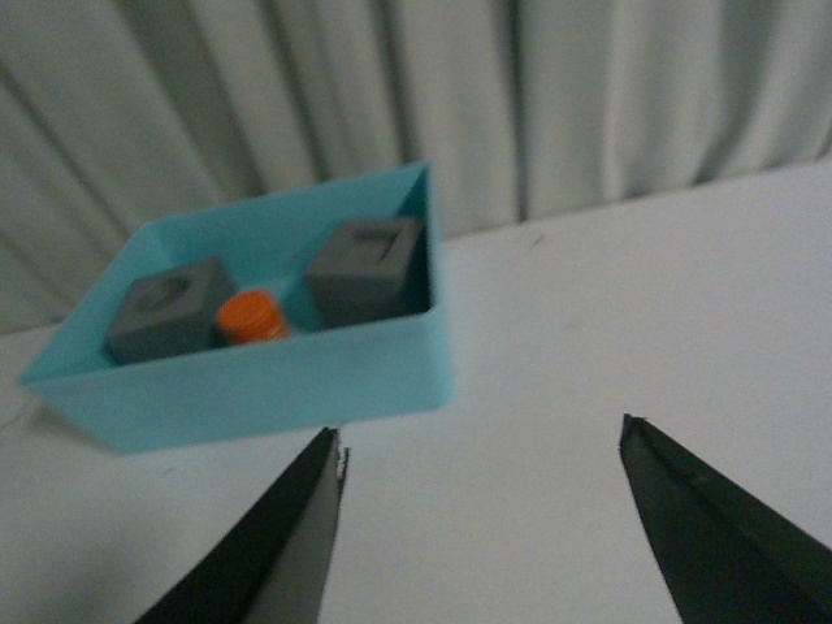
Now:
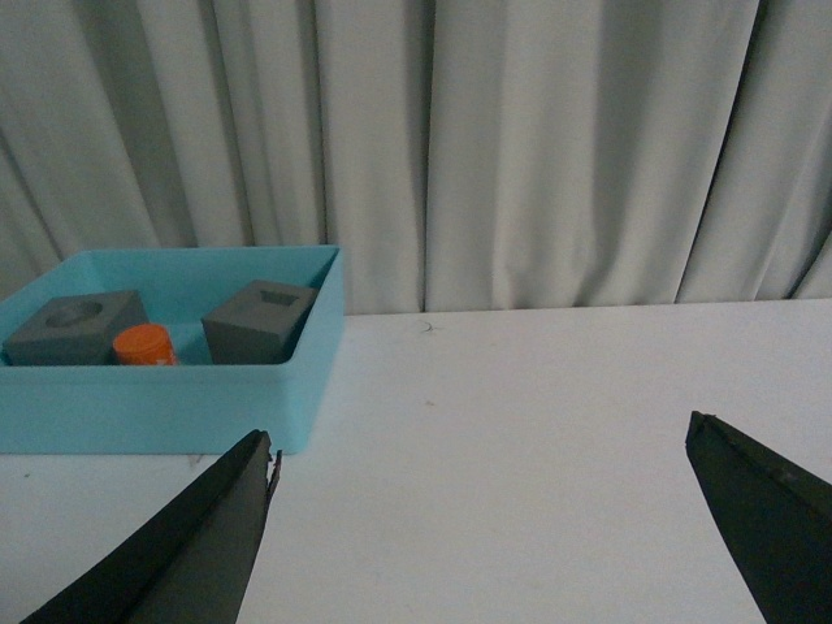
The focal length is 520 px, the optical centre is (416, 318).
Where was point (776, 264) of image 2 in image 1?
out of view
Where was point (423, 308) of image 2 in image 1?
[523, 216]
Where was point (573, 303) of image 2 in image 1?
[697, 178]
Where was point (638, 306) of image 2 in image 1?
[777, 170]
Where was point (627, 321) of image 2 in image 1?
[768, 190]
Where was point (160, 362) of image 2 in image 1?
[274, 331]
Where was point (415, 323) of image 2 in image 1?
[522, 235]
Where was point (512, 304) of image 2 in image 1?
[625, 193]
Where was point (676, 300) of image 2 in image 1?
[820, 155]
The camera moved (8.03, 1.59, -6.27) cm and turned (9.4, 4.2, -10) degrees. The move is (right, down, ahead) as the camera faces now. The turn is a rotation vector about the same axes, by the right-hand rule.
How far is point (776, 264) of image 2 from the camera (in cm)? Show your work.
Same point in image 1: out of view, so can't triangulate
Estimated depth ≈ 65.0 cm
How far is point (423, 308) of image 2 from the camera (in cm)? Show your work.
Same point in image 1: (523, 216)
Lens distortion: small
With the camera's turn undone = (523, 216) rotated by (-9.4, -4.2, 10) degrees = (491, 319)
Shift in x = 491 - 423 = 68 px
Pixels from centre = 491 - 416 = 75 px
Depth = (focal length * move right - pixels from centre * move ahead) / shift = (520 * 8.03 - 75 * (-6.27)) / 68 = (4175.6 - (-470.25)) / 68 = 4645.85 / 68 = 68.3 cm
